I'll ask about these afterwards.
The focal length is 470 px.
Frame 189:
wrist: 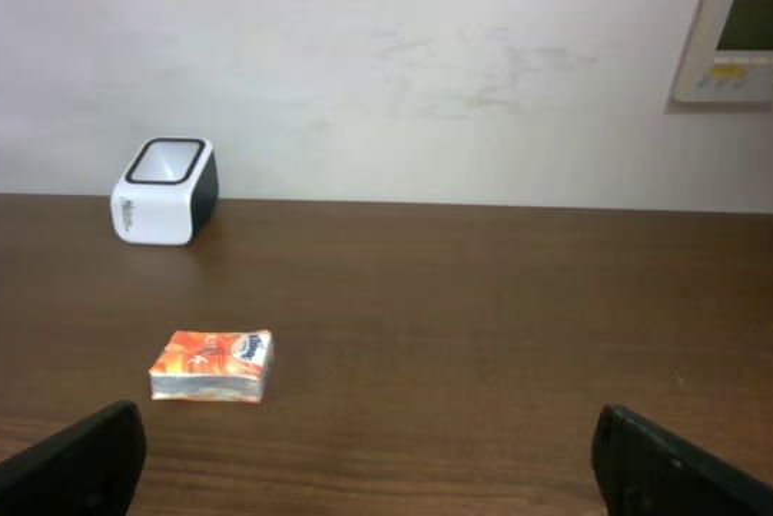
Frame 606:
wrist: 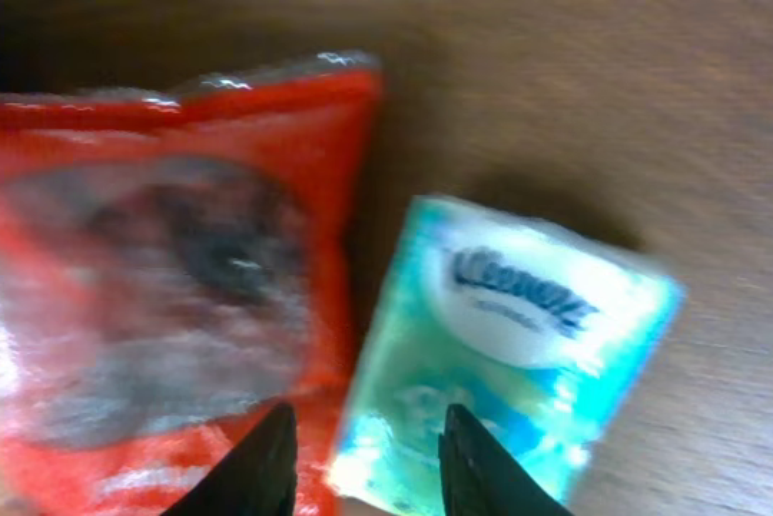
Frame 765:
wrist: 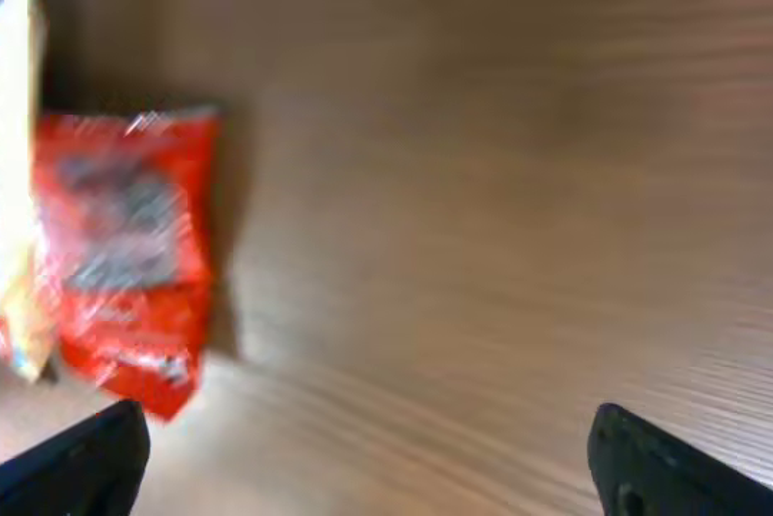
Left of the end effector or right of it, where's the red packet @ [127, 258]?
Left.
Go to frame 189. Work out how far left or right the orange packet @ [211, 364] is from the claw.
Left by 0.105 meters.
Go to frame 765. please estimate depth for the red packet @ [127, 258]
0.249 meters.
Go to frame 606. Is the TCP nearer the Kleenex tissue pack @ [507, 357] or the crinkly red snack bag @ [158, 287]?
The Kleenex tissue pack.
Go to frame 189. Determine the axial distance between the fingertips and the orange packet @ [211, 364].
0.179 meters.
